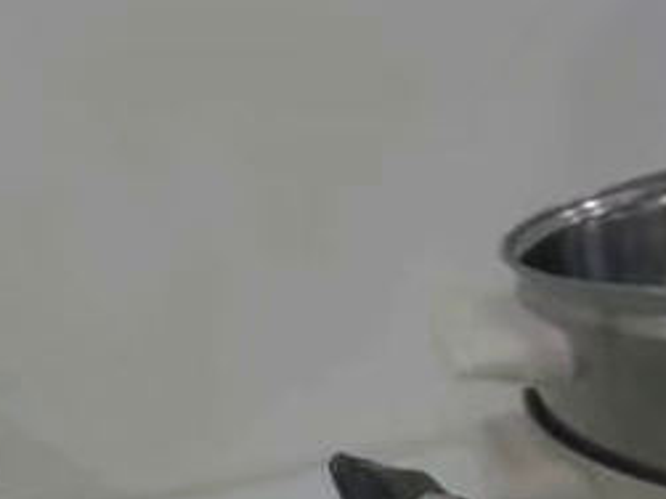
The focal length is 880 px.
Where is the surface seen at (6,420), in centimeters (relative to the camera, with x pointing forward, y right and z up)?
(71.3, -28.0, -14.8)

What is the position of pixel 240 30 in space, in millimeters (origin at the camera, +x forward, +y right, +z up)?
(689, -75, 172)

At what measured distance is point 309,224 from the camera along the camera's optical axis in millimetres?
716

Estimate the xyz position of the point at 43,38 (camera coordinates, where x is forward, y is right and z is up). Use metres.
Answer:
(0.674, -0.232, 0.171)

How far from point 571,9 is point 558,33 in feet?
0.06

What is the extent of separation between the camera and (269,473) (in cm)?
74.1

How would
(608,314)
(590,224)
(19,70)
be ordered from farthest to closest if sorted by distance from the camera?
(19,70) > (590,224) > (608,314)

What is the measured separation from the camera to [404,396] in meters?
0.74

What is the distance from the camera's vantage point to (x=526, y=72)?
714mm

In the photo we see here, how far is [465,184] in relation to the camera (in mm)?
723

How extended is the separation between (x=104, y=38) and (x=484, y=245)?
343 millimetres

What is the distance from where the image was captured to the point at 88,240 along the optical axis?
0.70 metres

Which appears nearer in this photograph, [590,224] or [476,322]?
[476,322]

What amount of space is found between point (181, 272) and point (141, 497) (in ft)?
0.66

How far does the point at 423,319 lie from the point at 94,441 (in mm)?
292

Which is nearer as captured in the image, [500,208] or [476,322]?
[476,322]

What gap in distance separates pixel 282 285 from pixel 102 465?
220 mm

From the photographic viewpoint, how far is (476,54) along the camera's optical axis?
709mm

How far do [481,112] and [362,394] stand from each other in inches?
9.52

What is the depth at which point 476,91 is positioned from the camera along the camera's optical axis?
0.71 metres

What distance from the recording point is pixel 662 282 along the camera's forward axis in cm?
51.2

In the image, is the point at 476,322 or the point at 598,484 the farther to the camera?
the point at 476,322

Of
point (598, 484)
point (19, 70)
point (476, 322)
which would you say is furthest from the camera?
point (19, 70)
